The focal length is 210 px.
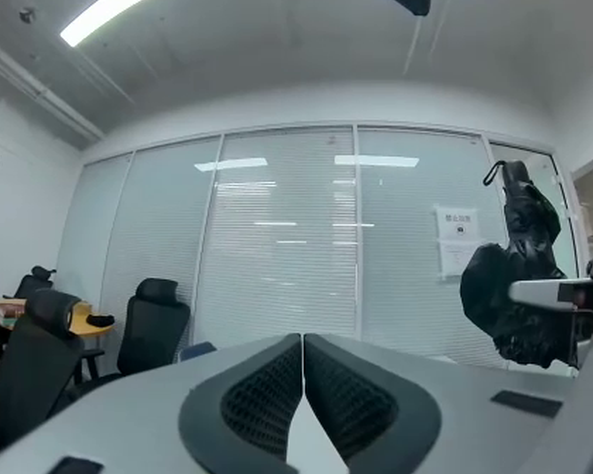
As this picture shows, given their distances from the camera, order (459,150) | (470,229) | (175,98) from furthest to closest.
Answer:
(175,98)
(459,150)
(470,229)

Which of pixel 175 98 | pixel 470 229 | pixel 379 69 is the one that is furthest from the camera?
pixel 175 98

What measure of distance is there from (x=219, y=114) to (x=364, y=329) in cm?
196.6

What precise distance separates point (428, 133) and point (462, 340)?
55.82 inches

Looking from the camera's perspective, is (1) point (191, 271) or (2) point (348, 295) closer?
(2) point (348, 295)

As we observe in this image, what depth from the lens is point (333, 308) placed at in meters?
1.18

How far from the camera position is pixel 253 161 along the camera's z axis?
1480 millimetres

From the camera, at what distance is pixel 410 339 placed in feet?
3.49

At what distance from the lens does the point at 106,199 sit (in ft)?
5.56

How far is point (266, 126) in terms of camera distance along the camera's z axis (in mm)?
1505

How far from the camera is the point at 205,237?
1.41 meters

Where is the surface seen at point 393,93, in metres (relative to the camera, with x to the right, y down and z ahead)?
(0.765, -1.142, 1.403)

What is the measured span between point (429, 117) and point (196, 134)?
1883 millimetres

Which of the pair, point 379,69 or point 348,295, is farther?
point 379,69

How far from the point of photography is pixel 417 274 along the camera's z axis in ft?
3.72

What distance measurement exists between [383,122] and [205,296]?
1730mm

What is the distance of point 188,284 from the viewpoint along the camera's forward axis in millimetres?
1364

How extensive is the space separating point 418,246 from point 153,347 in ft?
5.77

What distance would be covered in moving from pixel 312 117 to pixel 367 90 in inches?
20.62

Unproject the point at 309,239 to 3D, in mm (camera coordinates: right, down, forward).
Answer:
(81, 13, 1288)

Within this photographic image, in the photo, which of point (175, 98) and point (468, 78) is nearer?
point (468, 78)

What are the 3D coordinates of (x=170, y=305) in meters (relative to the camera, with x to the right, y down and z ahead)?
(-0.818, 0.447, 1.246)

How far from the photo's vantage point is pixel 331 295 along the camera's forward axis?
119.5cm
